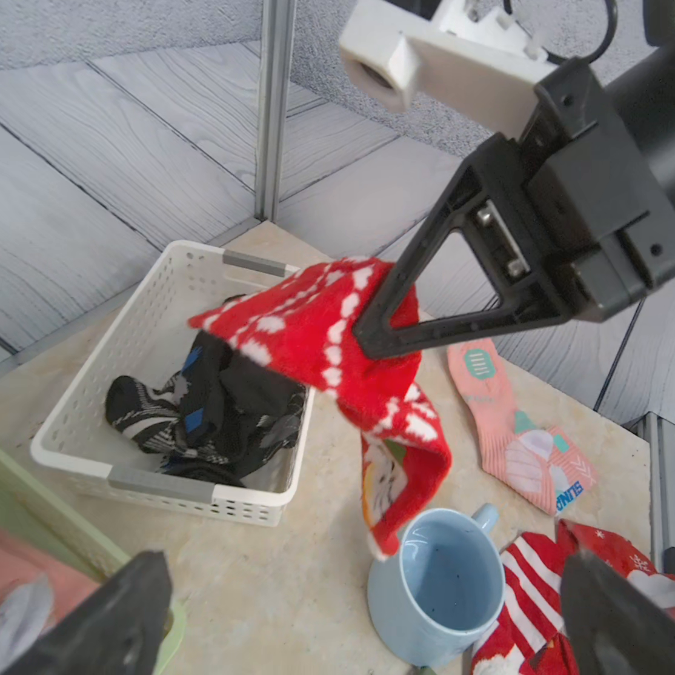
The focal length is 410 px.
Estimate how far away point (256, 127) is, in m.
0.666
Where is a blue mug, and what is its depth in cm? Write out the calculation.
Position in the image: (437, 588)
Edge pixels: (368, 594), (504, 581)
Apparent size = √((504 - 368)² + (594 - 581)²) = 137 px
True size ≈ 11.4 cm
Depth = focal length · true size / apparent size = 410 · 11.4 / 137 = 34.1 cm
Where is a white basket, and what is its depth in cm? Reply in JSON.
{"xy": [199, 274], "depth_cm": 53.1}
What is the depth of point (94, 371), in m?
0.379
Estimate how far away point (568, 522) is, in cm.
46.1
